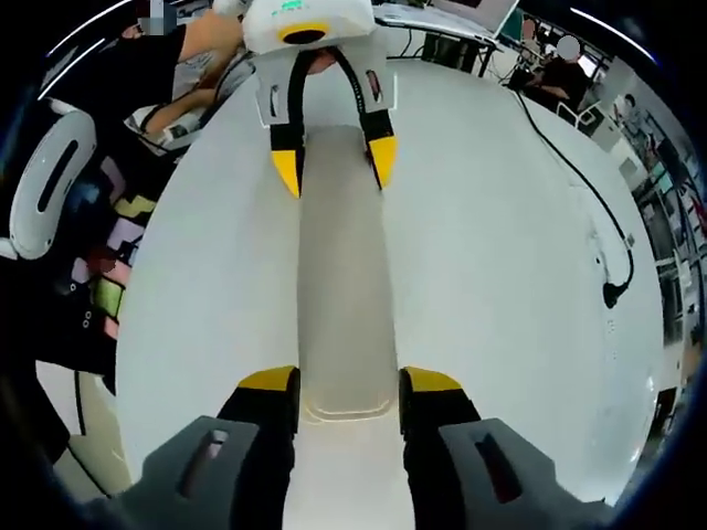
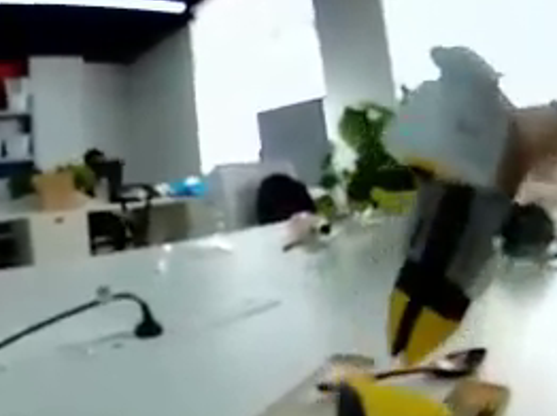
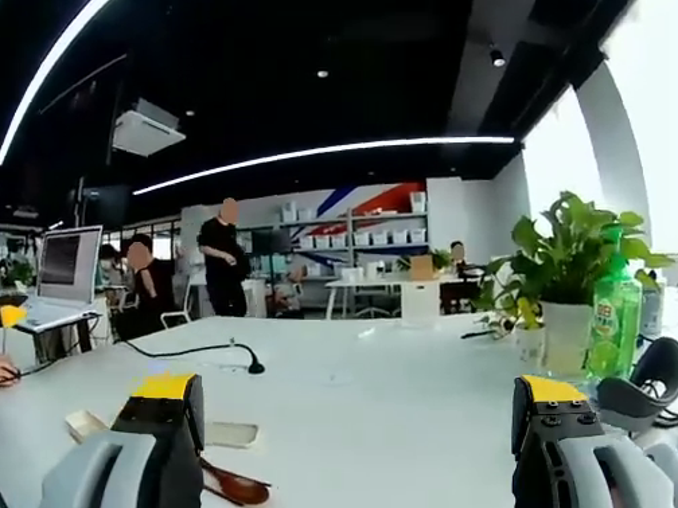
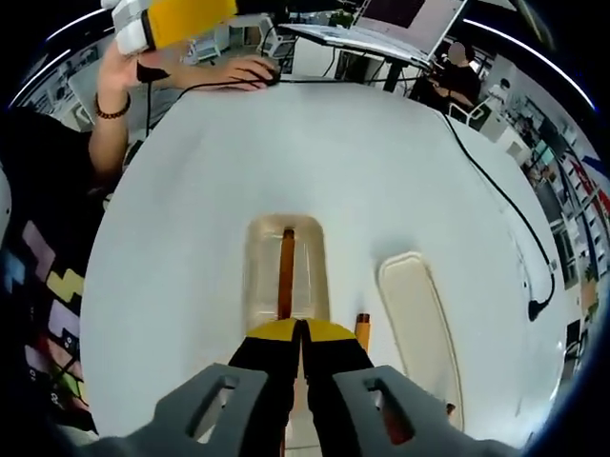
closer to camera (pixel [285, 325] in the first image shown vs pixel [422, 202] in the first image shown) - Pixel [285, 325] in the first image shown.
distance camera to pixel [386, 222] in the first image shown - 18.9 cm.
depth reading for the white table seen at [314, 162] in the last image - 20.2 cm.
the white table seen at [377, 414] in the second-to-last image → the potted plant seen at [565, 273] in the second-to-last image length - 43.9 cm.
